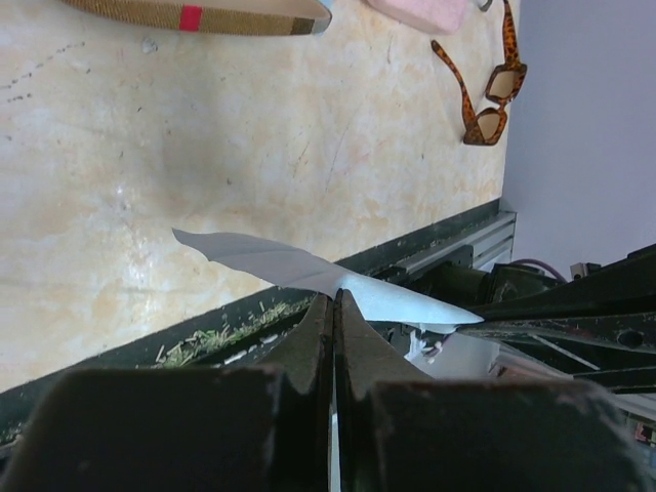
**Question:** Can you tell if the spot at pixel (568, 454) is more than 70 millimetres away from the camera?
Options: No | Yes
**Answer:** No

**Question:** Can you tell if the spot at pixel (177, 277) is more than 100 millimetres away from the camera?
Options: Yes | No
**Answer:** Yes

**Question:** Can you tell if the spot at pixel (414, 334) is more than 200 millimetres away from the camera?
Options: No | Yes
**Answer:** Yes

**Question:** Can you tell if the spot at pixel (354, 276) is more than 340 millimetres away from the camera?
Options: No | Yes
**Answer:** No

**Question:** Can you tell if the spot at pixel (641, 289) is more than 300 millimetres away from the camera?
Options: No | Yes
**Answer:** No

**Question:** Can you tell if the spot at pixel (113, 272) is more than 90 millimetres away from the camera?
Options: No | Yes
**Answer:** Yes

